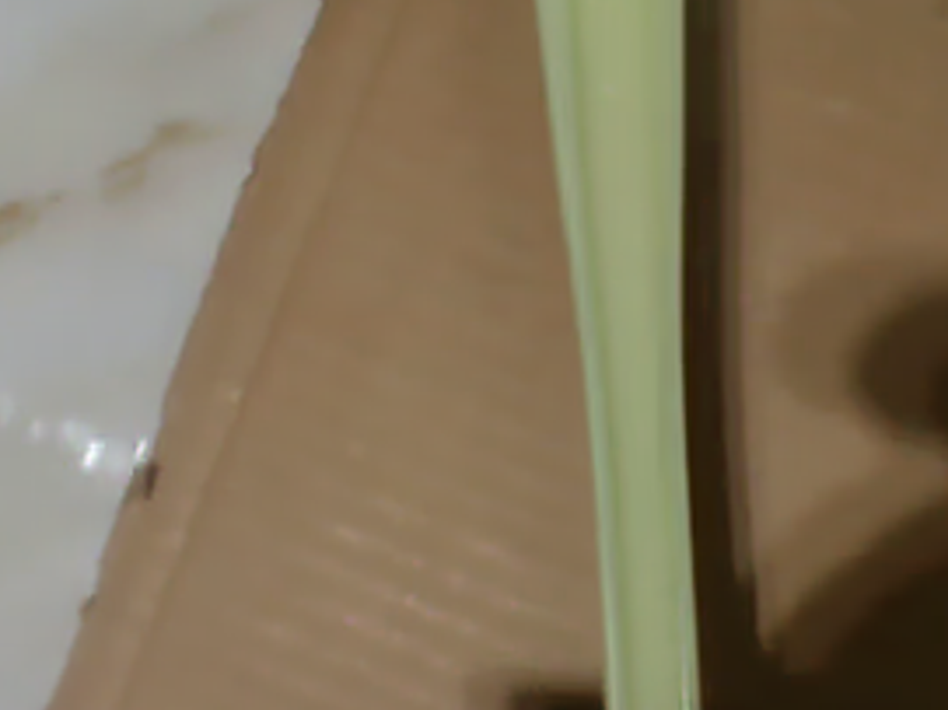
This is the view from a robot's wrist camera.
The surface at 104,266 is 0 millimetres above the table.
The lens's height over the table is 308 millimetres.
